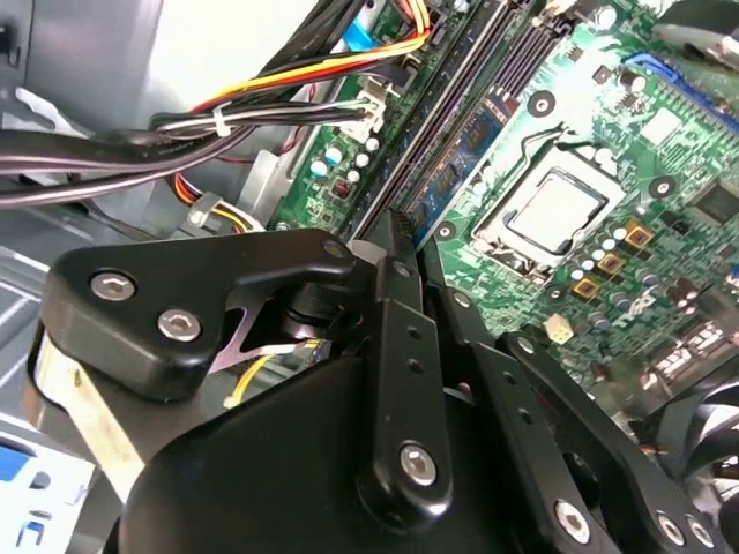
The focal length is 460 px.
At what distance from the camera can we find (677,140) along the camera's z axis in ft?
0.676

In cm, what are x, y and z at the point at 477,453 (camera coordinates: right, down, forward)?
(1.9, 3.2, 8.1)

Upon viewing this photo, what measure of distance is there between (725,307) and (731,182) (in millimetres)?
72

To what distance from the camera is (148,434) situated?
67 mm

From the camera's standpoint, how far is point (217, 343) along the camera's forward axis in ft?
0.246

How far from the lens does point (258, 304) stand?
0.099 m

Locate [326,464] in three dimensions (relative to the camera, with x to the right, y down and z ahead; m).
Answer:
(-0.006, 0.028, 0.066)

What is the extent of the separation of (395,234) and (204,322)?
8.0cm

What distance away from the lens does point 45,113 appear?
17.4 cm

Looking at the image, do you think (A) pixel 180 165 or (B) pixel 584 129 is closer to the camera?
(A) pixel 180 165

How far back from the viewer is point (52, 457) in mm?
124

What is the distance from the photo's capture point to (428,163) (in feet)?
0.699

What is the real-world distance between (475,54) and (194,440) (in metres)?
0.181

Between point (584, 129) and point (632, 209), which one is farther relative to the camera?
point (632, 209)

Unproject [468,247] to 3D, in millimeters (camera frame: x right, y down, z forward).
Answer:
(53, -14, 245)

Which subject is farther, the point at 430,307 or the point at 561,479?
the point at 430,307

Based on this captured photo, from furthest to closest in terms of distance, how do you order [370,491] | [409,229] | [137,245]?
[409,229] → [137,245] → [370,491]

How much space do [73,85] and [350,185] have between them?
0.495ft

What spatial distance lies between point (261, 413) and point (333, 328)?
4.7 centimetres

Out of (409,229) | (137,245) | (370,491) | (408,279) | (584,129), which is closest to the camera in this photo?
(370,491)

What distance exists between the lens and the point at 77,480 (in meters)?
0.128

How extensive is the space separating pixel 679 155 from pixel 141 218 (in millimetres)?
246

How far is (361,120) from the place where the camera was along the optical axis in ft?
0.605
